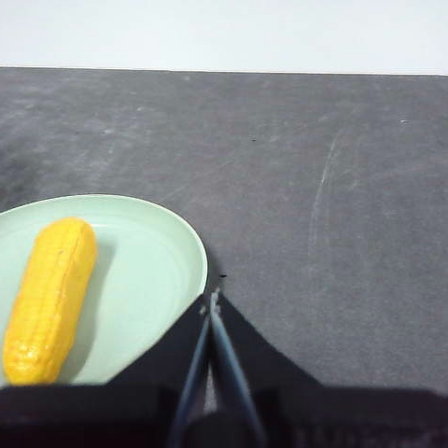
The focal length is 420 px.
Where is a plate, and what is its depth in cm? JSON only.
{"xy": [150, 271], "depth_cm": 31.5}
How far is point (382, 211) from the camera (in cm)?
38.0
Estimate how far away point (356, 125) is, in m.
0.54
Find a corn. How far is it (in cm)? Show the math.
Location: (47, 310)
Endpoints: (18, 293), (80, 311)
Size in pixels = √((80 − 18)² + (311 − 293)²) = 65 px
Actual size ≈ 3.7 cm
Distance from the camera = focal length × actual size / size in pixels = 420 × 3.7 / 65 = 23.9 cm
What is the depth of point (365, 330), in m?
0.27
